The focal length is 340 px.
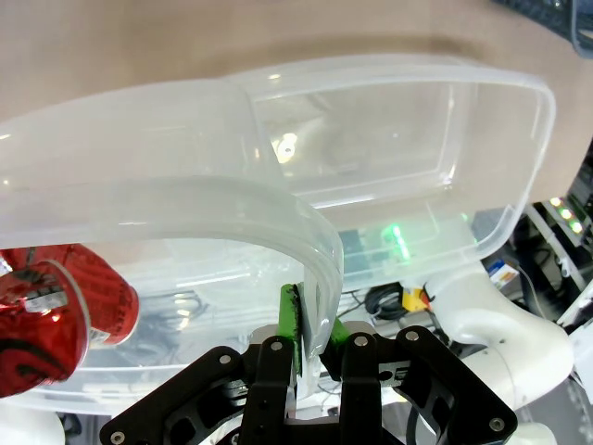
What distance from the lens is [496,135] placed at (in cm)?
33.7

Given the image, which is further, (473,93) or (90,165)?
(473,93)

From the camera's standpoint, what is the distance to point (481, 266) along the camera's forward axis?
485 millimetres

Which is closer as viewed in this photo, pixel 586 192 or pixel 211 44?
pixel 211 44

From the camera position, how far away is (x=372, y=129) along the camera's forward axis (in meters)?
0.313

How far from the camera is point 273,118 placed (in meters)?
0.290

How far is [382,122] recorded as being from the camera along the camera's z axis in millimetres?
310

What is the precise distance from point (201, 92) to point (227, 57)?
3.7 centimetres

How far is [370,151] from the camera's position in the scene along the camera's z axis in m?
0.331

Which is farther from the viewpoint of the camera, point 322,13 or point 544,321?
point 544,321

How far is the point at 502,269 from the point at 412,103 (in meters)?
1.420

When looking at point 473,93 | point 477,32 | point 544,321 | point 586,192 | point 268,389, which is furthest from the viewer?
point 586,192

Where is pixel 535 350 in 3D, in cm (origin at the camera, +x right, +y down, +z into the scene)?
(33.5, 17.1, 36.7)

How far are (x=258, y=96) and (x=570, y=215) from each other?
1.993 meters

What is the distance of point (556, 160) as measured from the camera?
0.380 metres

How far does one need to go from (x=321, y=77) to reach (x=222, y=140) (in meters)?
0.101

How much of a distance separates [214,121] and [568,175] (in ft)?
1.705

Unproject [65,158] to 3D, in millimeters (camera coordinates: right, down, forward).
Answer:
(-215, -66, 255)

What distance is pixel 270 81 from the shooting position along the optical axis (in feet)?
0.864

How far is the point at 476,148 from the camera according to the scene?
34.7 centimetres

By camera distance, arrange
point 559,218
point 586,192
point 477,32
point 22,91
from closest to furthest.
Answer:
point 22,91
point 477,32
point 586,192
point 559,218

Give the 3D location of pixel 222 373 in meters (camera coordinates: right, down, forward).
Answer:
(-0.024, 0.047, 0.101)

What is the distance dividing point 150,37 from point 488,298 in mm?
530
